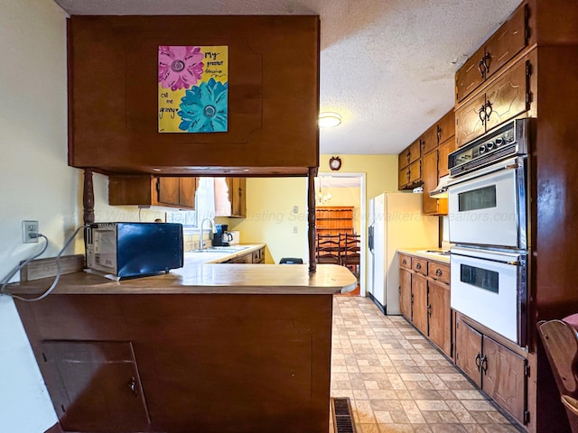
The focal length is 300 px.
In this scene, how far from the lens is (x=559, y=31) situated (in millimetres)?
1393

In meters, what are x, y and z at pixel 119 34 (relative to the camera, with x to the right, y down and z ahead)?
(-0.83, -0.89, 1.45)

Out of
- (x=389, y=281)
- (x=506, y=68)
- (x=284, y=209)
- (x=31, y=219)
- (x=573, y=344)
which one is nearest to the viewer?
(x=573, y=344)

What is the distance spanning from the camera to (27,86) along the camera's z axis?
1246 mm

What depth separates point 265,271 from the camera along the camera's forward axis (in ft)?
4.66

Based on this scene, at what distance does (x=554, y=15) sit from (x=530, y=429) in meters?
2.02

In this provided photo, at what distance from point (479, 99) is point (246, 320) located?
1919mm

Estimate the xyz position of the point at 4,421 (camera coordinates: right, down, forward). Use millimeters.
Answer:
(-1108, 799, 1147)

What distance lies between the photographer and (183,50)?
1.45 meters

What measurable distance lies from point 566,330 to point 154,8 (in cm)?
220

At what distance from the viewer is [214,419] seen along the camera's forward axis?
137 centimetres

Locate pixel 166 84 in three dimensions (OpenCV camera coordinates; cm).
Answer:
(-60, -64, 144)

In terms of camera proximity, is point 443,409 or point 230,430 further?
point 443,409

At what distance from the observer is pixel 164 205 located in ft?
6.28

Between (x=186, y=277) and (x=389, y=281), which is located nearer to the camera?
(x=186, y=277)

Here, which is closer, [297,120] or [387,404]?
[297,120]

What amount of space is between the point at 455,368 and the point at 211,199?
3062 mm

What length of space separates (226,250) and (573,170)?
2745 millimetres

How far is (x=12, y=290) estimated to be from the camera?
1.14 meters

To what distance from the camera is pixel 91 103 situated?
1440 mm

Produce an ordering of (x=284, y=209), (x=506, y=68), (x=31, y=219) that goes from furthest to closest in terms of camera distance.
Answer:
(x=284, y=209)
(x=506, y=68)
(x=31, y=219)

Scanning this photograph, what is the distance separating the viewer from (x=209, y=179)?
380 cm

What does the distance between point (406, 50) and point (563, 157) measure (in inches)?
40.9
